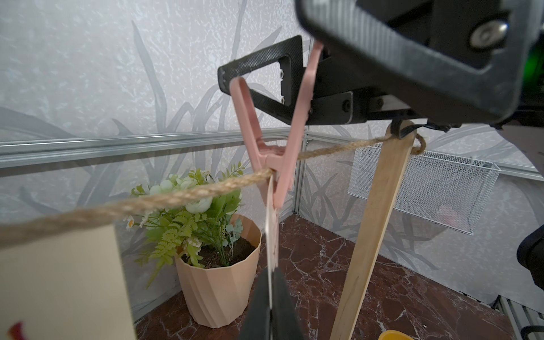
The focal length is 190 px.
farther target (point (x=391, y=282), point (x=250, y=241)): point (x=391, y=282)
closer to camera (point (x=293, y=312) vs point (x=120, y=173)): point (x=293, y=312)
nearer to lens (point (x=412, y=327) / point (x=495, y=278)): point (x=412, y=327)
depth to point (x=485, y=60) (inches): 2.4
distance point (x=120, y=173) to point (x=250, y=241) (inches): 13.0
